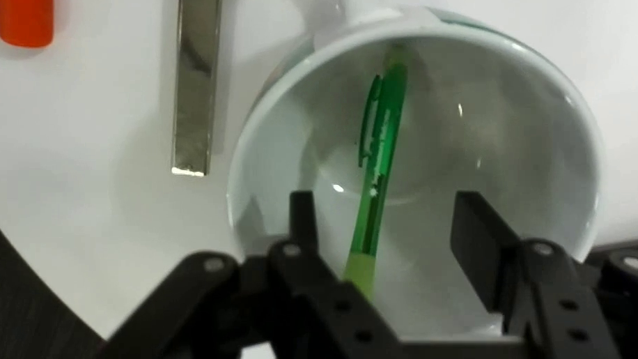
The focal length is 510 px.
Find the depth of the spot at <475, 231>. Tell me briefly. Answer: From where the picture was taken, the spot at <475, 231> is about 15.0 cm away.
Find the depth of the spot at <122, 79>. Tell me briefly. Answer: From where the picture was taken, the spot at <122, 79> is about 22.8 cm away.
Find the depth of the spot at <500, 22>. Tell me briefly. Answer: From where the picture was taken, the spot at <500, 22> is about 22.1 cm away.
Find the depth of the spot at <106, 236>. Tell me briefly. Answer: From where the picture was taken, the spot at <106, 236> is about 26.4 cm away.
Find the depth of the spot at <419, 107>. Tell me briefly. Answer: From where the picture was taken, the spot at <419, 107> is about 22.4 cm away.
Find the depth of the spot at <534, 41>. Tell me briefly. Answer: From where the picture was taken, the spot at <534, 41> is about 22.5 cm away.
